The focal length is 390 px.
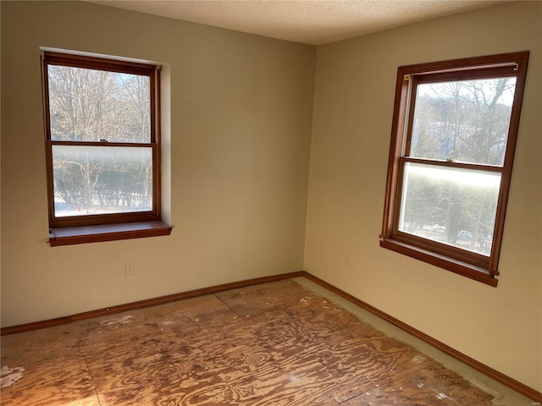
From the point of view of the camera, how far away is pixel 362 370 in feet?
8.33

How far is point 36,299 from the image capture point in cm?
283

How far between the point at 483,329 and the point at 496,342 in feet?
0.34

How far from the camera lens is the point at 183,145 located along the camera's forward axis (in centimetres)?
323

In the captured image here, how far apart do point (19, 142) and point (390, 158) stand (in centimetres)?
269

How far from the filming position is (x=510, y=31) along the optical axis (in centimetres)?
232

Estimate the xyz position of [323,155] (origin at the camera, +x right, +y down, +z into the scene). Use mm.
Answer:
(516, -466, 3783)

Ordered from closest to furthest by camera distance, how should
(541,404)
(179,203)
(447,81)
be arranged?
(541,404)
(447,81)
(179,203)

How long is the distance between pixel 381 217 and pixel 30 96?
273 cm

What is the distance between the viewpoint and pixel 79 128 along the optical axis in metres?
2.95

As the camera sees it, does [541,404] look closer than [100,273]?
Yes

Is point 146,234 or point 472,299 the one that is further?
point 146,234

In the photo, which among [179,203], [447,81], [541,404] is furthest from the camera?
[179,203]

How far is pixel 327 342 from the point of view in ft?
9.43

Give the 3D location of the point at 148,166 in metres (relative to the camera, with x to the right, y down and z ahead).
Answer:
(-1.05, -0.32, 3.33)

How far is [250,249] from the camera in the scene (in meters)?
3.80

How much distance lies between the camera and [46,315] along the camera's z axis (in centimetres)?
287

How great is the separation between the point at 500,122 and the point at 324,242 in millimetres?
1907

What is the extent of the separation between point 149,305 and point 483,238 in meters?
2.62

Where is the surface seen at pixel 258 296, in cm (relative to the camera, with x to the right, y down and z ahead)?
(-11, 87, 359)

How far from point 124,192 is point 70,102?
2.60ft

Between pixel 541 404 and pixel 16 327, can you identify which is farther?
pixel 16 327

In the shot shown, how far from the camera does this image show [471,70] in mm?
2588
